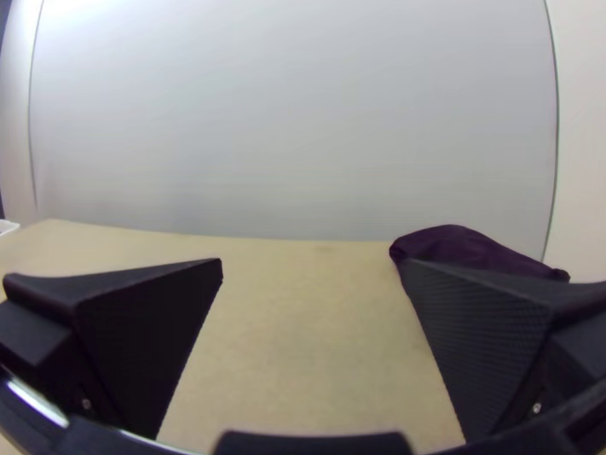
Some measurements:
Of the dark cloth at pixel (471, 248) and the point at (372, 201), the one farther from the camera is the point at (372, 201).
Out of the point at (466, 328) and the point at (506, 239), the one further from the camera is the point at (506, 239).
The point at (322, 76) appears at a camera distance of 58 cm.
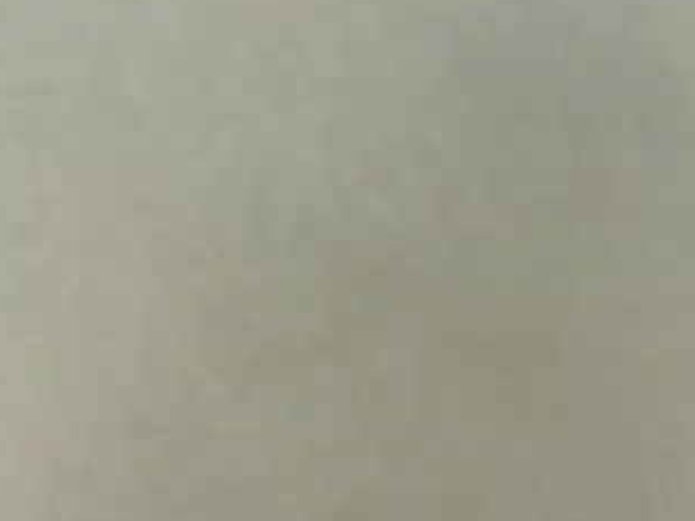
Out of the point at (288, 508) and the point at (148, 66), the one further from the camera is the point at (148, 66).
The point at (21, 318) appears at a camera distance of 25 cm.
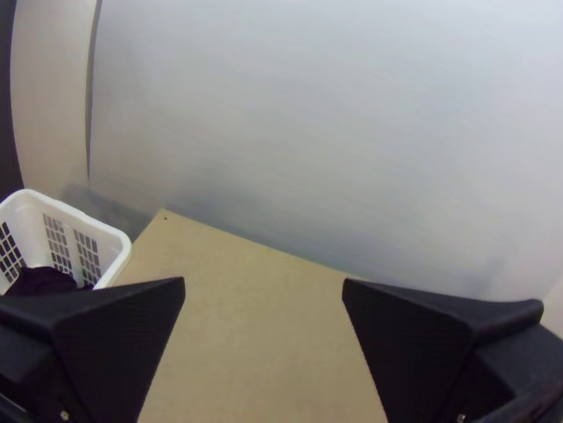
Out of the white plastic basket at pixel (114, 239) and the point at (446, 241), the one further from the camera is the point at (446, 241).
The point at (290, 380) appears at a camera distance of 36 cm.
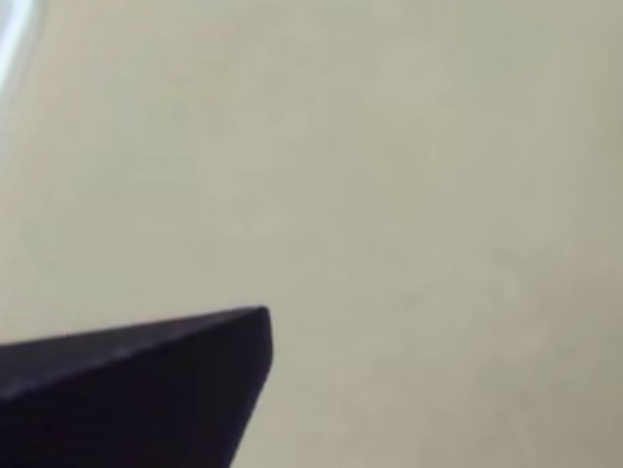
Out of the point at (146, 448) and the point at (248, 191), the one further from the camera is the point at (248, 191).
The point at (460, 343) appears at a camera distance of 26 cm.
